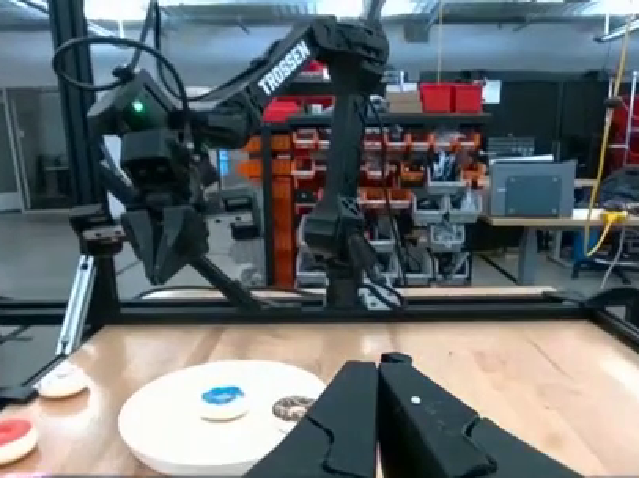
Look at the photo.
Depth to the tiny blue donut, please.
~498 millimeters
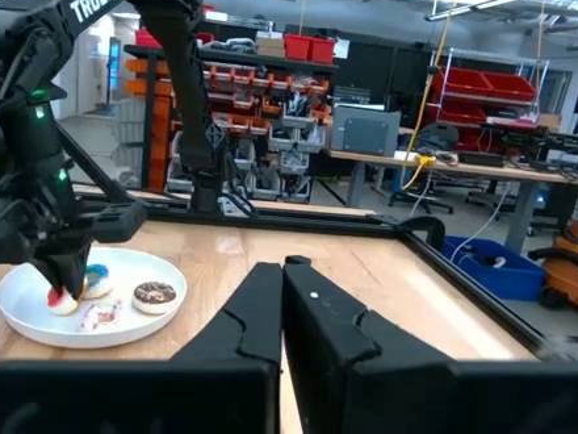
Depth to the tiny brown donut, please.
~458 millimeters
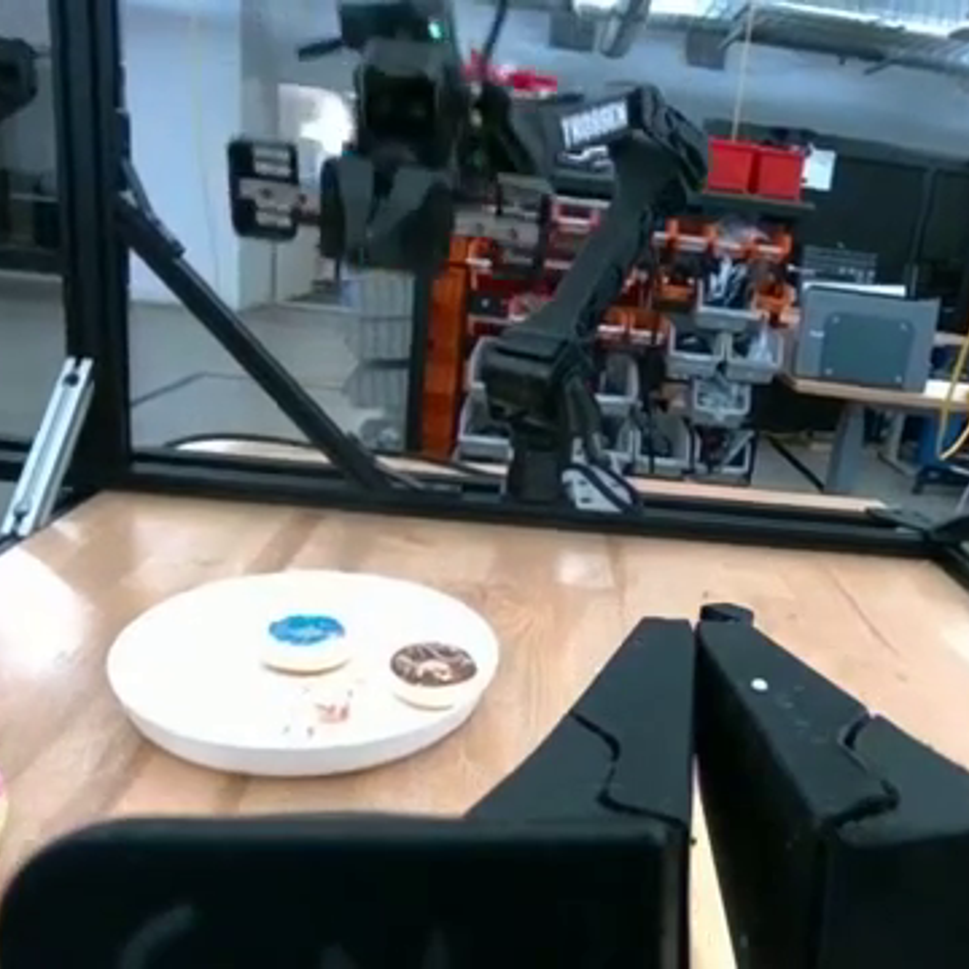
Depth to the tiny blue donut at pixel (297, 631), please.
~481 millimeters
